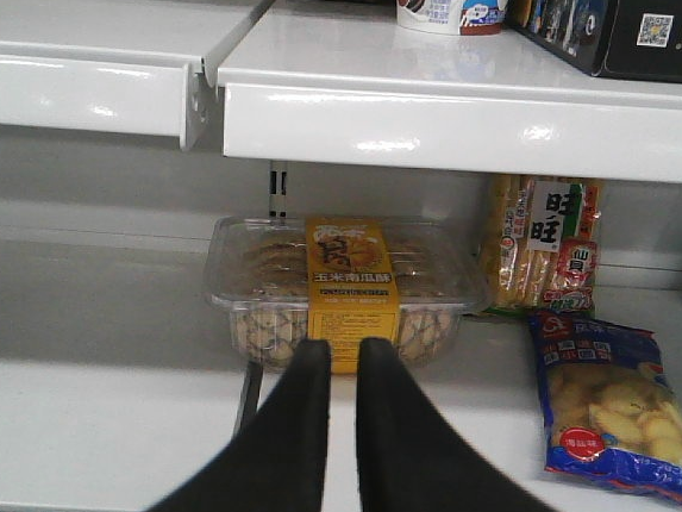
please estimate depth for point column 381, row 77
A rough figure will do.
about 24 centimeters
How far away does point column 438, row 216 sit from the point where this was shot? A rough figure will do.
about 66 centimeters
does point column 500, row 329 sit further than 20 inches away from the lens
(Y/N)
Y
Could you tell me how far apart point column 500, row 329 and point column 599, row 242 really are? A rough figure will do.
about 13 centimeters
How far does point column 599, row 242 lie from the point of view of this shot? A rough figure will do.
about 59 centimeters
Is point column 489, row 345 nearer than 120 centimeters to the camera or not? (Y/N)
Y
